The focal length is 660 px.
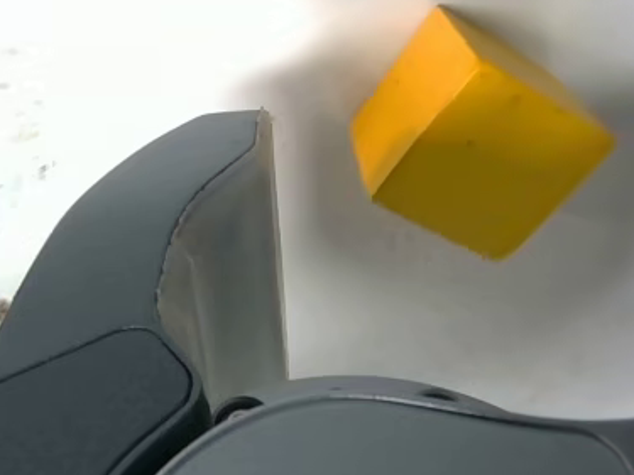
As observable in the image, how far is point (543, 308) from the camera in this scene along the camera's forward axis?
0.23 metres

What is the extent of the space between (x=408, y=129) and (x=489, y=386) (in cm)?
13.9

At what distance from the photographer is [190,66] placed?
0.561 ft

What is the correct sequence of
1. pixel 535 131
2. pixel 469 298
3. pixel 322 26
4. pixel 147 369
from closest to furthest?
pixel 147 369
pixel 535 131
pixel 322 26
pixel 469 298

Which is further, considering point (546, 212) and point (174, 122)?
point (174, 122)

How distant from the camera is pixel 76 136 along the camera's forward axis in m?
0.18

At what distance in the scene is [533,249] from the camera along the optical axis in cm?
21.9

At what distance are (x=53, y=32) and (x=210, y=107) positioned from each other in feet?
0.15

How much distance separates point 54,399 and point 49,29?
125 millimetres

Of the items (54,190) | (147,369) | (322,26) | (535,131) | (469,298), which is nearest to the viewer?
(147,369)

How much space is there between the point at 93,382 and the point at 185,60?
119 millimetres

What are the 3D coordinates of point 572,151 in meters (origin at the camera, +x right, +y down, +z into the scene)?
(0.056, -0.019, 0.150)

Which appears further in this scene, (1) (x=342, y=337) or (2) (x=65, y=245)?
(1) (x=342, y=337)

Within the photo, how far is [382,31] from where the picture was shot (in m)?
0.17

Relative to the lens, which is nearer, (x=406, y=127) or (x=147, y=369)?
(x=147, y=369)

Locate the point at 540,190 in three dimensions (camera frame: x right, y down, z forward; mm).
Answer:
(51, -11, 155)

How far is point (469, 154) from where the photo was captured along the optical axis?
148 mm

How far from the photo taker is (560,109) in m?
0.14

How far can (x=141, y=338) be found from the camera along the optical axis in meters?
0.07

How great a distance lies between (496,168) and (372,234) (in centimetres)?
6.5

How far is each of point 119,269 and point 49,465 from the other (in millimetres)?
26

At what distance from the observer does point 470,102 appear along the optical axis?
14.0 cm

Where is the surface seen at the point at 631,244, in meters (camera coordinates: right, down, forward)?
(0.101, 0.002, 0.221)
